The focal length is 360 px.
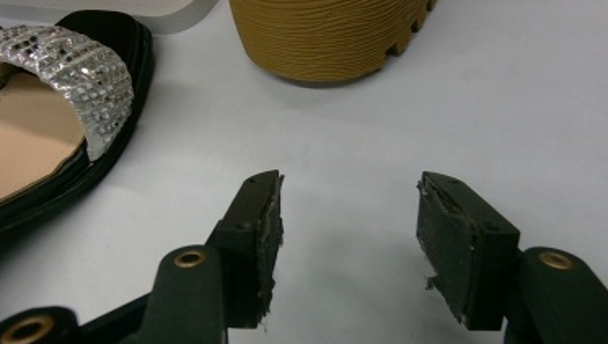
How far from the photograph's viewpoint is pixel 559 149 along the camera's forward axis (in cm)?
12.2

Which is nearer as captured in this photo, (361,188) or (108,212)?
(361,188)

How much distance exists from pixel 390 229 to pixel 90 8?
234mm

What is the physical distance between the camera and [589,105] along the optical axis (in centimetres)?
12.9

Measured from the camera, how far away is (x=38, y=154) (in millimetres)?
155

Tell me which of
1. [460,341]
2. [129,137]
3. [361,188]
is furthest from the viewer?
[129,137]

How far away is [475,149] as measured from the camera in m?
0.13

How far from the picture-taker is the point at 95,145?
15.3cm

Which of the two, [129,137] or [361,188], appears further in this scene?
[129,137]

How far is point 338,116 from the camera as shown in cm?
15.3

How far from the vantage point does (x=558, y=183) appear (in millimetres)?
116

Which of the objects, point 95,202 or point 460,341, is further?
point 95,202

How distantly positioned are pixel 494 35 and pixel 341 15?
78mm

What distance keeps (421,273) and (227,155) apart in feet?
0.30

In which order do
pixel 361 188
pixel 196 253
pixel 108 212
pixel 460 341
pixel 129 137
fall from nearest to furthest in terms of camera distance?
pixel 196 253 < pixel 460 341 < pixel 361 188 < pixel 108 212 < pixel 129 137

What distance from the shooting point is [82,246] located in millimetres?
147

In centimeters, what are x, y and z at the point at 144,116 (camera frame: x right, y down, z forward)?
(-8.0, -2.8, 18.0)

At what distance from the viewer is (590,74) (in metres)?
0.14

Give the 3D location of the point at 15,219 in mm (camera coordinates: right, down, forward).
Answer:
(-112, 18, 142)

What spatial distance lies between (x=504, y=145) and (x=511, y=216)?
0.094ft

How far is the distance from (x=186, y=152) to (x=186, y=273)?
0.10m

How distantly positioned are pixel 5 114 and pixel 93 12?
0.07 m

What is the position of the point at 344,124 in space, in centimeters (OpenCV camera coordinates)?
(1.7, -2.0, 15.0)
